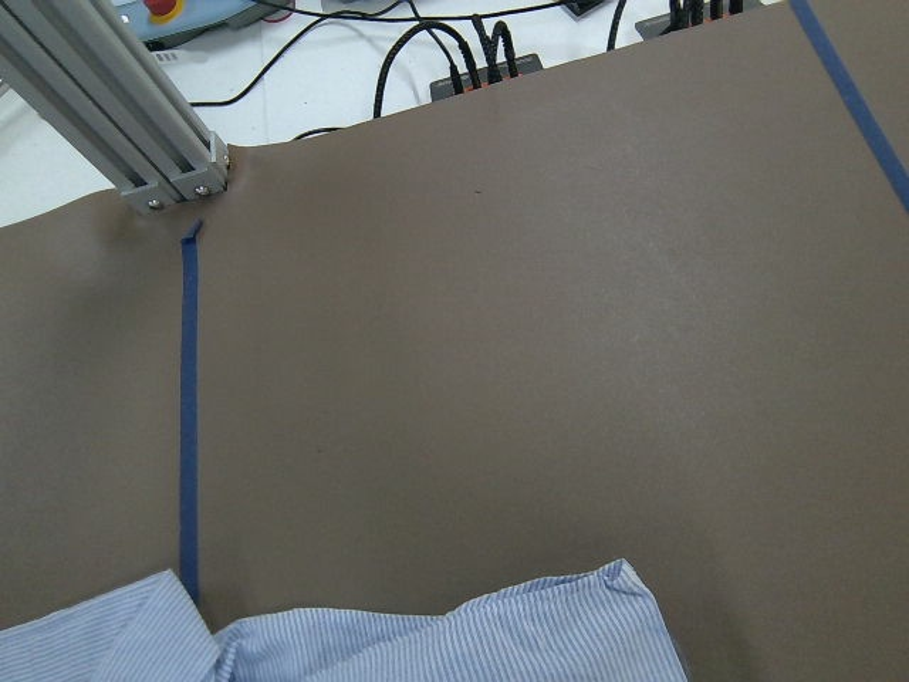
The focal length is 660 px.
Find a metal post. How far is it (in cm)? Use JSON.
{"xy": [71, 57], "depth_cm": 32.4}
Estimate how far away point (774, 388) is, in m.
0.310
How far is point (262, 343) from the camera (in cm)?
37.7
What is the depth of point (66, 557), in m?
0.348
